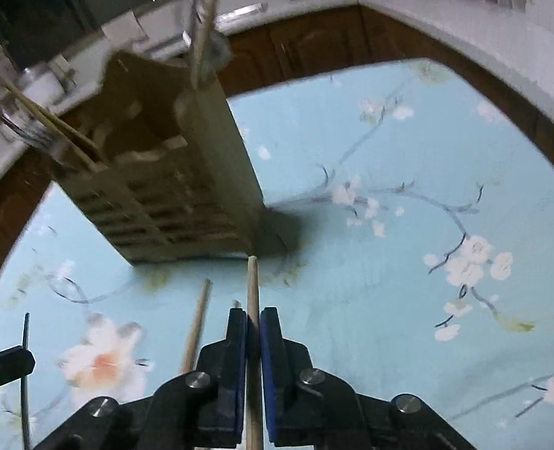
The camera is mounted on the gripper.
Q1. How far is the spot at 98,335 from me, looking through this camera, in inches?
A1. 9.4

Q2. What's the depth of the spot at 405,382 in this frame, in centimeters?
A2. 15.6

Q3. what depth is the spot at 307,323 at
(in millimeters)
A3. 202

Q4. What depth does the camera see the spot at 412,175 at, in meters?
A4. 0.270

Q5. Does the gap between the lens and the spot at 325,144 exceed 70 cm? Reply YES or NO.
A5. NO

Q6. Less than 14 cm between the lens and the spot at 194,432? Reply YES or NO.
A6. YES

